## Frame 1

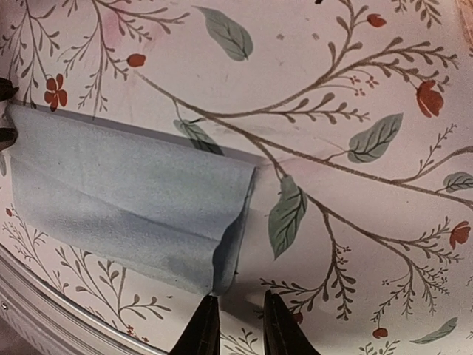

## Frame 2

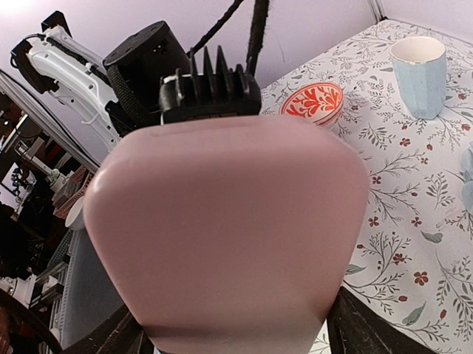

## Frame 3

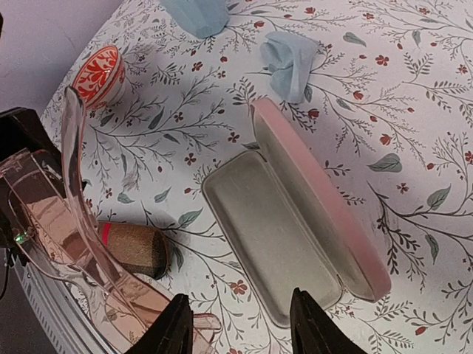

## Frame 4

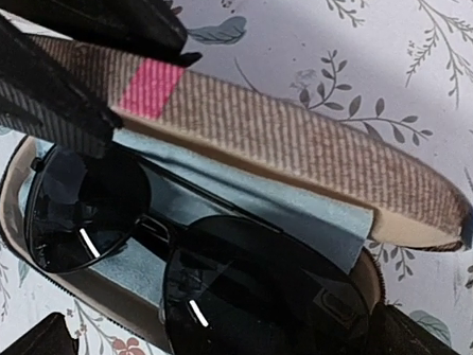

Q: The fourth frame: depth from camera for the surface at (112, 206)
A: 110 mm
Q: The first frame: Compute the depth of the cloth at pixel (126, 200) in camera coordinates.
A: 94 mm
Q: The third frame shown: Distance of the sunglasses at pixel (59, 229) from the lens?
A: 93 mm
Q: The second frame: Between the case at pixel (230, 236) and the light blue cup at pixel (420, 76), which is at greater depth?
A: the light blue cup
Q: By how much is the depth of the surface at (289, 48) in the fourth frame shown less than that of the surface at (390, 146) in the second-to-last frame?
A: 71 mm
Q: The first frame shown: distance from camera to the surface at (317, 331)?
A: 94 mm
